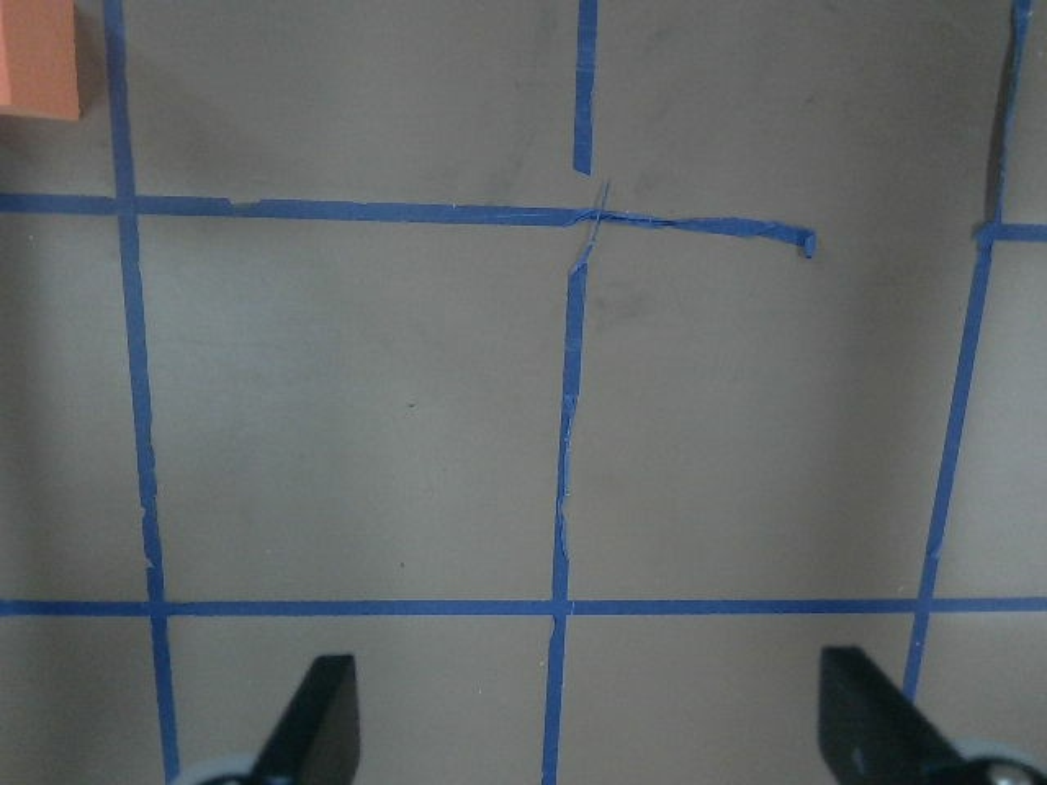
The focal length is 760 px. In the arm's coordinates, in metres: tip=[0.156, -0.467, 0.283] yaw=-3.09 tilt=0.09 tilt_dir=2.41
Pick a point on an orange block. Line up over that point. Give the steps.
Orange block: at (38, 40)
Where the gripper would land: (518, 410)
Offset right in the image ≈ -0.224 m
Offset up in the image ≈ 0.195 m
Image right, in the arm's axes = (cos(yaw), sin(yaw)) = (cos(-3.09), sin(-3.09)) = (-0.999, -0.052)
Image up, in the arm's axes = (-sin(yaw), cos(yaw)) = (0.052, -0.999)
Move = offset right × image right + offset up × image up = -0.224 × (-0.999, -0.052) + 0.195 × (0.052, -0.999) = (0.234, -0.183) m
Goal = tip + move = (0.156, -0.467) + (0.234, -0.183) = (0.390, -0.650) m
Length of the move = √(0.234² + (-0.183)²) = 0.297 m
Already lined up (within 0.02 m)? 0.297 ≥ 0.02, so no
